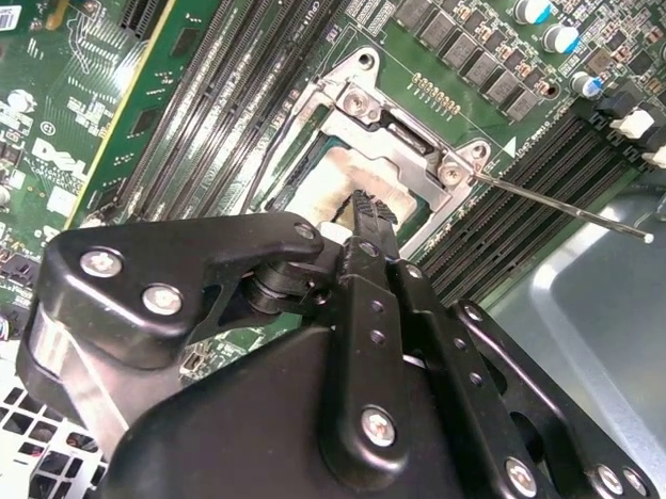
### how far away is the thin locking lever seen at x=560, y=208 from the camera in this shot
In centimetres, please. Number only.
12.3

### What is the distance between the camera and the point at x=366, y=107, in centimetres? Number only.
14.8

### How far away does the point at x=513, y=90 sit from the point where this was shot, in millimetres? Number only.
147

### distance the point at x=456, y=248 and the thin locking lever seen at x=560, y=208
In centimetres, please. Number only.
6.5

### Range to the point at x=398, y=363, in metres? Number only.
0.079

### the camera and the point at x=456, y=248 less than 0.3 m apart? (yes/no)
Yes

